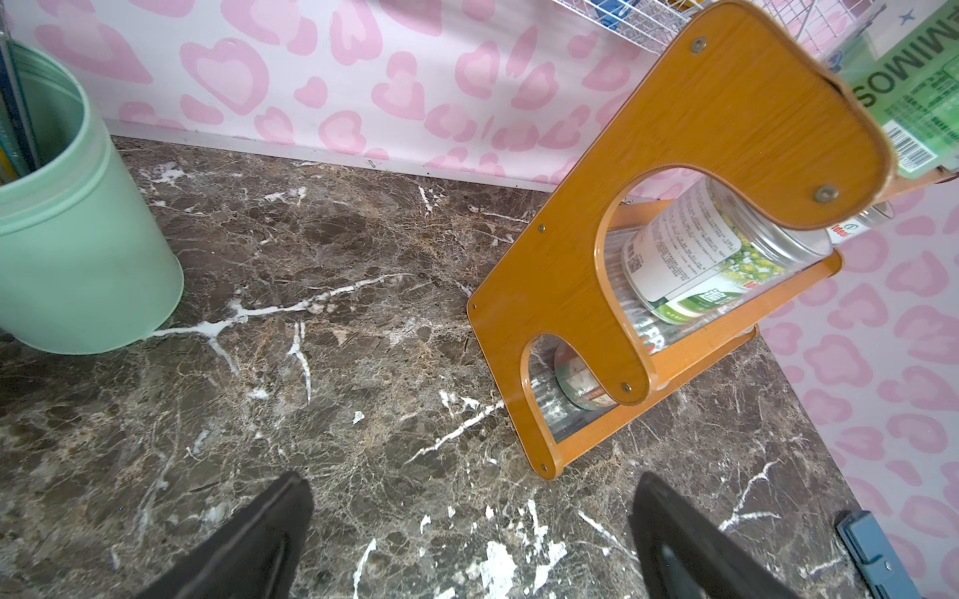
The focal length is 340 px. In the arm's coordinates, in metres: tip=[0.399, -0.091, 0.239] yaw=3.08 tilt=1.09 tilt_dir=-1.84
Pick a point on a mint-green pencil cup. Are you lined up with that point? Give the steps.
Mint-green pencil cup: pixel (91, 275)
Going straight down, the gripper lands at: (366, 517)
Offset right in the picture ≈ -0.189 m
Offset up in the picture ≈ 0.111 m
Picture right, in the arm's axes = (cos(yaw), sin(yaw)) = (cos(3.08), sin(3.08)) = (-0.998, 0.062)
Picture up, in the arm's axes = (-sin(yaw), cos(yaw)) = (-0.062, -0.998)
Move = offset right × picture right + offset up × picture up = -0.189 × (-0.998, 0.062) + 0.111 × (-0.062, -0.998) = (0.182, -0.122) m
New position = tip + move = (0.399, -0.091) + (0.182, -0.122) = (0.581, -0.213) m
Distance to move = √(0.182² + (-0.122)²) = 0.219 m
Lined up (within 0.02 m)? 0.219 ≥ 0.02, so no
